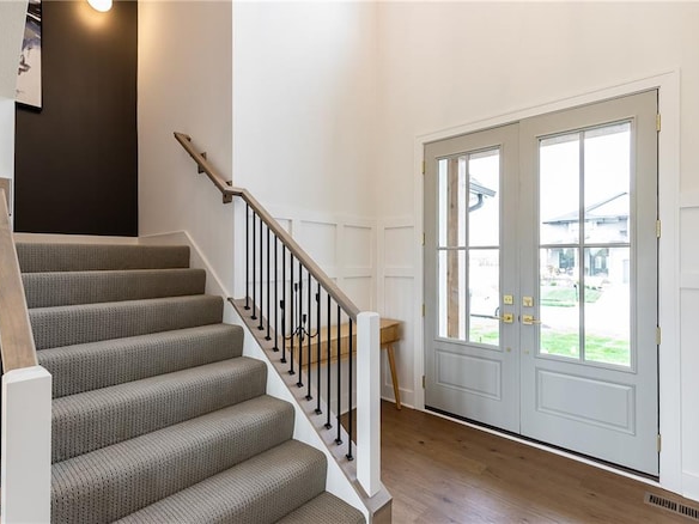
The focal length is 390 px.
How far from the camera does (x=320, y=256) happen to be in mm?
3220

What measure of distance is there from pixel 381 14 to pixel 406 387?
349cm

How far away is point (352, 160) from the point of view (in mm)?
3498

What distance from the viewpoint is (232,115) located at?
2.63m

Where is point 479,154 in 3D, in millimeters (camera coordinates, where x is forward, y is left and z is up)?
(3061, -1028, 847)

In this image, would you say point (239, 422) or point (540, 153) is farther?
point (540, 153)

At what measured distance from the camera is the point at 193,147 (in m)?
2.84

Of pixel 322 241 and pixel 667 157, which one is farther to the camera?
pixel 322 241

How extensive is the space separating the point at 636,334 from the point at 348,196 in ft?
7.60

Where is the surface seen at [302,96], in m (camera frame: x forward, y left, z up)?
(3.09, 0.37, 1.31)

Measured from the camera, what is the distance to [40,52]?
9.74 feet

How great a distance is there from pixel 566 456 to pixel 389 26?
381cm

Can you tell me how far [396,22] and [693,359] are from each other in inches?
136

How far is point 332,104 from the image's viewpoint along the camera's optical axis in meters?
3.32

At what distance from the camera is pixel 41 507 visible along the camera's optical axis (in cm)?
106

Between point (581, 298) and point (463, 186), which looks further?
point (463, 186)

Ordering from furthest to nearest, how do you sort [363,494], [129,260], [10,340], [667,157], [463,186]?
[463,186], [129,260], [667,157], [363,494], [10,340]

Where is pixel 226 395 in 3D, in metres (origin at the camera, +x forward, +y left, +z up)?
(2.07, 0.64, -0.70)

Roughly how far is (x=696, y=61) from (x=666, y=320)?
1486mm

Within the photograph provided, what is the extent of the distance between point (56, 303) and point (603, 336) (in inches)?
128

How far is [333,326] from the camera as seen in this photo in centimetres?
335

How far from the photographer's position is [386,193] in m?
3.66

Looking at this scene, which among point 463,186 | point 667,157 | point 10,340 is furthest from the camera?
point 463,186
